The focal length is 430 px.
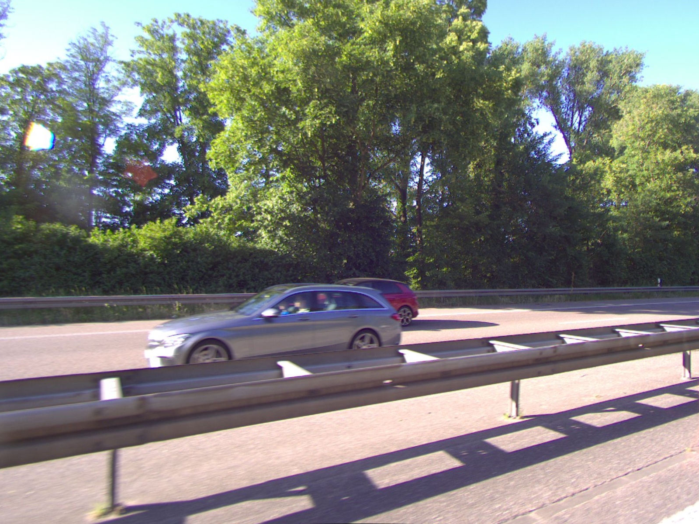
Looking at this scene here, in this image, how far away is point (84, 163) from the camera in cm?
3323

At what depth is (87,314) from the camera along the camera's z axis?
13.6m

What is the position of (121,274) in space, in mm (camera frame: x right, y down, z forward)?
(-8414, 434, 16180)

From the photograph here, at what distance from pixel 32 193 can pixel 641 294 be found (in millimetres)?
40683

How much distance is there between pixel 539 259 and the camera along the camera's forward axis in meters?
25.0

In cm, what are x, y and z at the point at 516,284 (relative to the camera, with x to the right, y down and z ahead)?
(1021, 133, 2591)

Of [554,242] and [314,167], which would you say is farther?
[554,242]

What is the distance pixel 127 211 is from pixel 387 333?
93.4ft

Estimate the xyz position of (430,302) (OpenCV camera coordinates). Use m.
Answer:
(1.73, 0.83, 9.08)

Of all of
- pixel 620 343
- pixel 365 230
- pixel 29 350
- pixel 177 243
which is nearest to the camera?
pixel 620 343

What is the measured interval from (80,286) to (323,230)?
9.88 meters

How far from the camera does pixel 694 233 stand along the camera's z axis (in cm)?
3318

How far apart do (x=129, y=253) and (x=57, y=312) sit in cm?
382

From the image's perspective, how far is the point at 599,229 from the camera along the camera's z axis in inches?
1208

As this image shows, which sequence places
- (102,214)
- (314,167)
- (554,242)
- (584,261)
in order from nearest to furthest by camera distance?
1. (314,167)
2. (554,242)
3. (584,261)
4. (102,214)

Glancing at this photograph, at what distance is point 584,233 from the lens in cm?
2914

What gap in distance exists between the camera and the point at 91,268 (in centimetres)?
1601

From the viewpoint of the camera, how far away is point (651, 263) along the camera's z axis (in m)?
31.8

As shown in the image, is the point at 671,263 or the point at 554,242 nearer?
the point at 554,242

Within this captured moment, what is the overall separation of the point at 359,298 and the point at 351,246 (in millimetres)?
12060

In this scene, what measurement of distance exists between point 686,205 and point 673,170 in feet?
12.4

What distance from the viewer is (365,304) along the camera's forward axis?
8.54m
